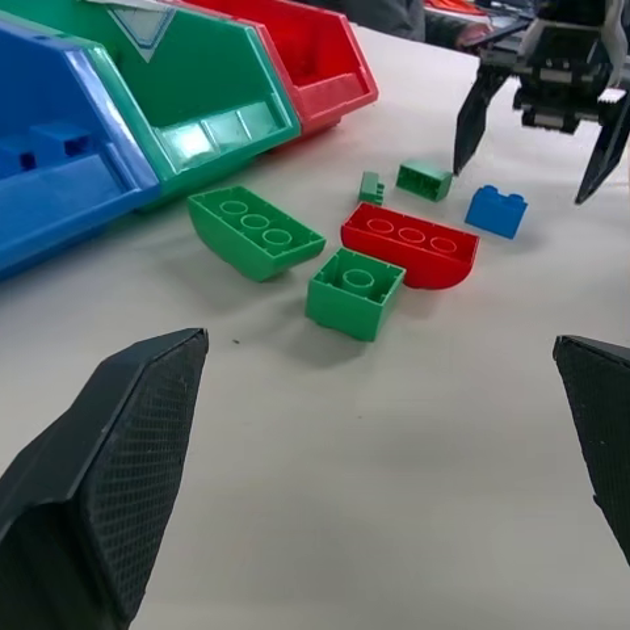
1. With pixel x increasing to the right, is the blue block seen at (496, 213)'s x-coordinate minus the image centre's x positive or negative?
positive
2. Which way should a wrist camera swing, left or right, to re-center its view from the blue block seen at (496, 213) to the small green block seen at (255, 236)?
left
